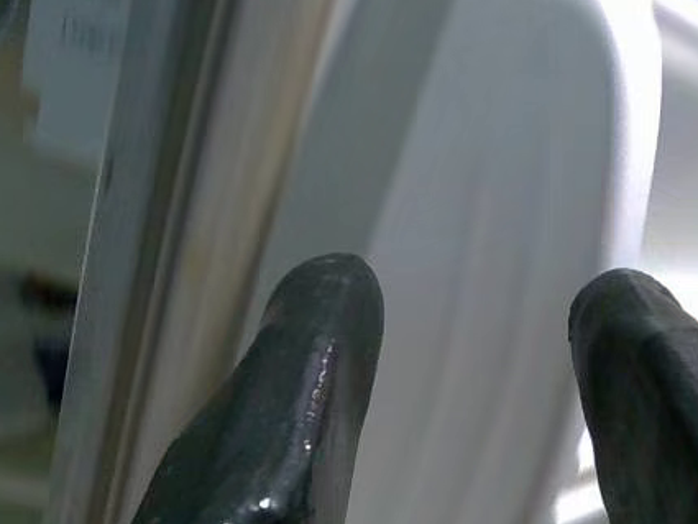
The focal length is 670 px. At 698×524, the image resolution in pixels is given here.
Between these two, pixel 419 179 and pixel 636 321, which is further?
pixel 419 179

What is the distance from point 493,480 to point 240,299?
75 millimetres

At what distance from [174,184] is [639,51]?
10.8 centimetres

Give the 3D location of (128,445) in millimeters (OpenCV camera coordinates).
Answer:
(-59, 50, 186)

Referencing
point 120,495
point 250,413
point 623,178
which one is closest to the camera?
point 250,413

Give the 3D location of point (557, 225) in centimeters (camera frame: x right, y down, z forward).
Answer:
(4.3, -0.7, 13.1)

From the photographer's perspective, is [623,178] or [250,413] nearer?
[250,413]

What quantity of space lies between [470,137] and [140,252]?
0.09 m

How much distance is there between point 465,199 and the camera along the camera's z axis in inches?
5.73

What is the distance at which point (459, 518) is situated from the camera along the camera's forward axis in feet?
0.48

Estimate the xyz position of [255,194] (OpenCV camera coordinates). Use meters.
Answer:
(-0.022, -0.016, 0.158)

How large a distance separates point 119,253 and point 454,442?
10.1 cm

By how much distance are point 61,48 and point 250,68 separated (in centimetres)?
14.6

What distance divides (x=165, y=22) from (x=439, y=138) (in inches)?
2.79

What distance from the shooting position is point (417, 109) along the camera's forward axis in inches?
5.71

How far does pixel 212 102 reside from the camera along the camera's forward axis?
0.15m

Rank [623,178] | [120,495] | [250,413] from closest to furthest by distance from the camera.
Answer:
[250,413] → [623,178] → [120,495]

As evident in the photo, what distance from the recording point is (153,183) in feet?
0.55

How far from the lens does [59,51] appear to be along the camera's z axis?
26.1 centimetres

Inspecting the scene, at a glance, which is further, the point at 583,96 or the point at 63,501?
the point at 63,501

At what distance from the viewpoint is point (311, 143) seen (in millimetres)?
154

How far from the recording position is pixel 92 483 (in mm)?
199

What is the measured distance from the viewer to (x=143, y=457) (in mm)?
183
